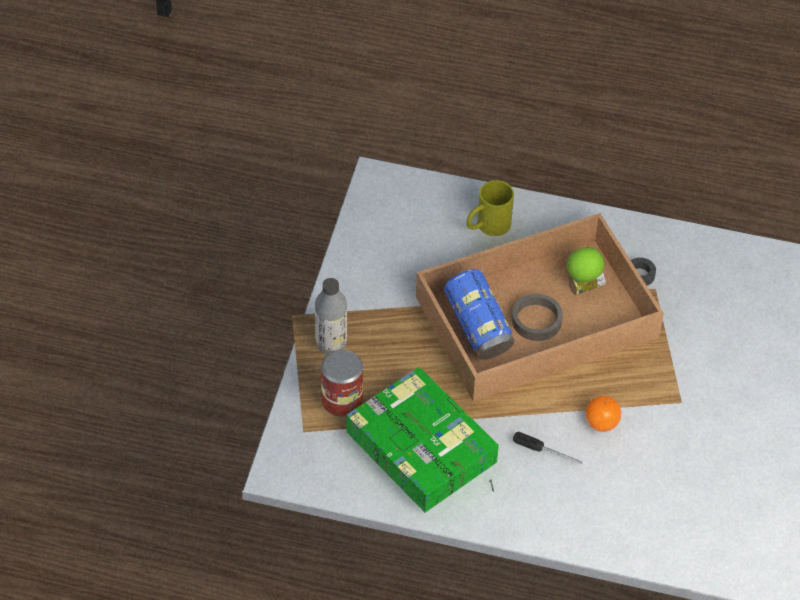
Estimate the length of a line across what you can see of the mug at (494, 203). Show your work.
Physical span ≈ 10.6 cm
Opposite edges: (485, 233), (501, 181)
Span in the image = sqrt((501 - 485)^2 + (233 - 181)^2) = 54 px
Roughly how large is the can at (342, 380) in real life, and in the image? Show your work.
Physical span ≈ 12.4 cm
Opposite edges: (342, 350), (342, 416)
Span in the image = 416 - 350 = 66 px
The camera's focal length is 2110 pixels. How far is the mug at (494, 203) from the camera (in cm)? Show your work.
Distance from the camera = focal length * physical span / span in the image = 2110 * 10.6 / 54 = 414.2 cm
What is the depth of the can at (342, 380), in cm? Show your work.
Distance from the camera = focal length * physical span / span in the image = 2110 * 12.4 / 66 = 396.4 cm
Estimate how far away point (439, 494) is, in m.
3.664
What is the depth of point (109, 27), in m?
5.487
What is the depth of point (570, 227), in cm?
398.9
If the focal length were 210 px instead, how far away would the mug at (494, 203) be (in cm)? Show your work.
Distance from the camera = focal length * physical span / span in the image = 210 * 10.6 / 54 = 41.2 cm
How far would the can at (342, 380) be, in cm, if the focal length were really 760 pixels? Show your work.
Distance from the camera = focal length * physical span / span in the image = 760 * 12.4 / 66 = 142.8 cm
